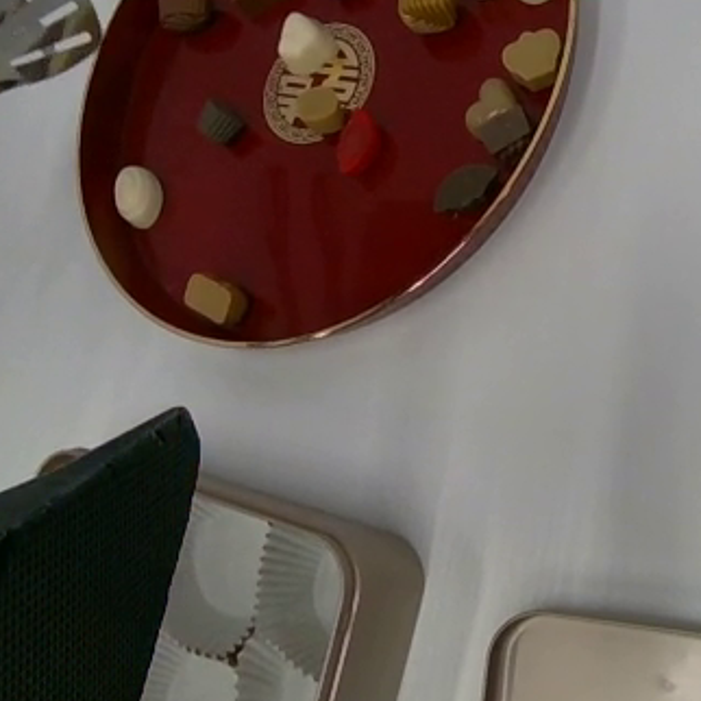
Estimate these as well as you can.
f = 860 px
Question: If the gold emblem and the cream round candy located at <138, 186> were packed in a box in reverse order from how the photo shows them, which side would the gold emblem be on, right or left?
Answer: left

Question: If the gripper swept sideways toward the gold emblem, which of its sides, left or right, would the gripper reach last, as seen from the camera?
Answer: left

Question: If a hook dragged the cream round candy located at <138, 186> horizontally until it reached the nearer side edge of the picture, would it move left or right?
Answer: left

